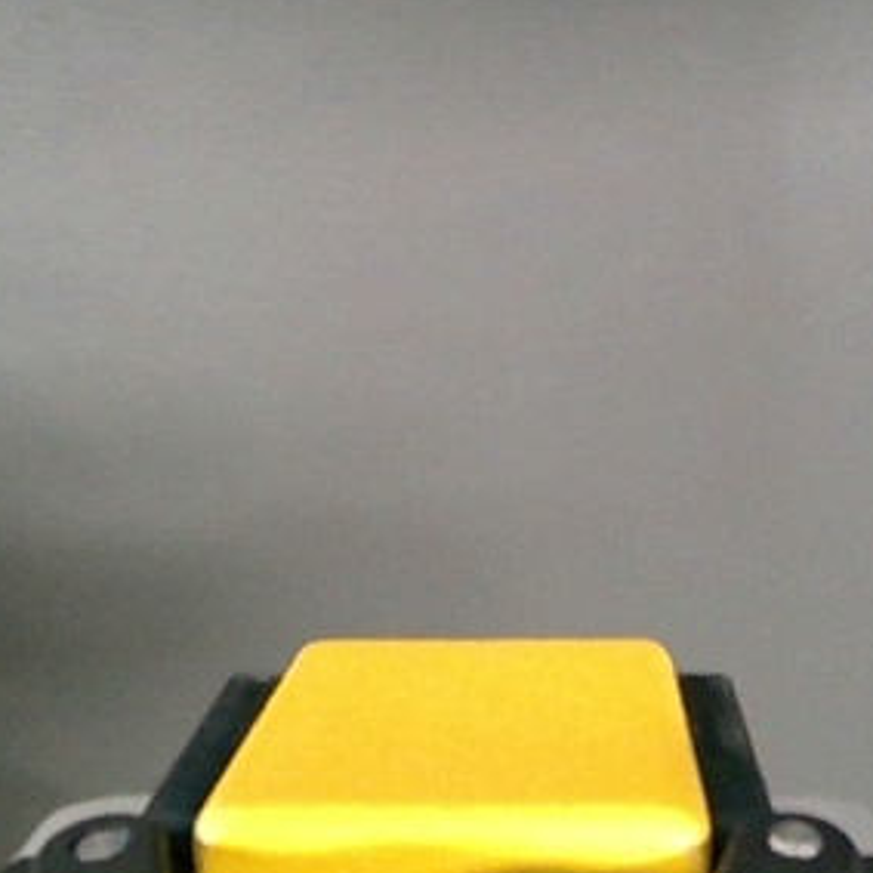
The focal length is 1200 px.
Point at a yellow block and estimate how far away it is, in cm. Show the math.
Position in the image: (451, 837)
Edge pixels: (198, 854), (707, 854)
Size in the image = 707 - 198 = 509 px
Actual size: about 4.6 cm
Depth = focal length * actual size / size in the image = 1200 * 4.6 / 509 = 10.8 cm
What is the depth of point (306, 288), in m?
0.552
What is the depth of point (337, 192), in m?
0.544
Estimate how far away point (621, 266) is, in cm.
54.5
